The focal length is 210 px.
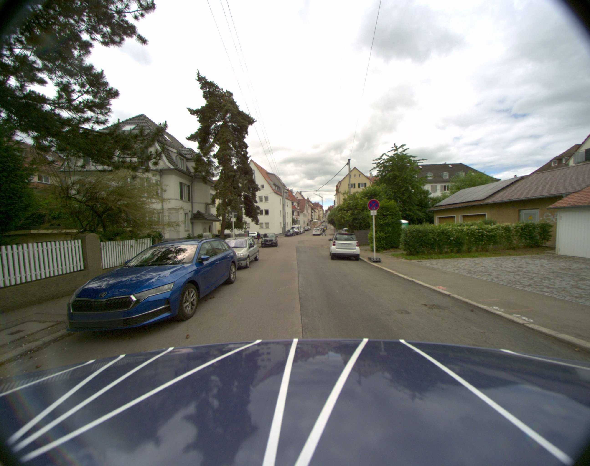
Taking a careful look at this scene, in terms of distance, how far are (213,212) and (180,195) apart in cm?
845

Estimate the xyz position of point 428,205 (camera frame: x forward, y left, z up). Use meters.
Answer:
(28.41, -18.20, 4.08)

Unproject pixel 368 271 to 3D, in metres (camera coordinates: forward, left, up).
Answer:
(8.38, -2.93, -1.48)

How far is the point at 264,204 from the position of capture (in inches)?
1760

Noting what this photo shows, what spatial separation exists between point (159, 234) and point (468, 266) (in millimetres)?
13341

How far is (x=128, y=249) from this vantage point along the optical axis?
289 inches

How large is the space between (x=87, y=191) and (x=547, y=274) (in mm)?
15307

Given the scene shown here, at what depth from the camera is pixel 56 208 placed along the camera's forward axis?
6454mm

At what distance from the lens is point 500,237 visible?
11483 millimetres

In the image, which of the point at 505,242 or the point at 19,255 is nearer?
the point at 19,255

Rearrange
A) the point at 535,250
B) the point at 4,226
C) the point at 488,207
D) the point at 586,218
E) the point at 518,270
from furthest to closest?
the point at 488,207, the point at 535,250, the point at 586,218, the point at 518,270, the point at 4,226

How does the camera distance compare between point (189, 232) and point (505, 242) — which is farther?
point (189, 232)

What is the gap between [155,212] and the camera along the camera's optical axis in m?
8.37

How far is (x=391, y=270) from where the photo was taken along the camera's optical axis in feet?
27.8

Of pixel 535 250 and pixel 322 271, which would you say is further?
pixel 535 250

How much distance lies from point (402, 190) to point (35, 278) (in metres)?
29.2

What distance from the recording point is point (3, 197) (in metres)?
3.97

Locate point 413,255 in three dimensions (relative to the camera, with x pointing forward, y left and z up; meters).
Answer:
(11.42, -6.47, -1.12)

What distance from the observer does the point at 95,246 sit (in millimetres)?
6026

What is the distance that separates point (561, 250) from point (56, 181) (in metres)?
21.7

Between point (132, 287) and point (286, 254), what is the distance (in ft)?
38.6

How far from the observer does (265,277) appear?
25.7 ft

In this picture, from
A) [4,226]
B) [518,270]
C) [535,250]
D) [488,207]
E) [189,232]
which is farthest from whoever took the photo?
[189,232]
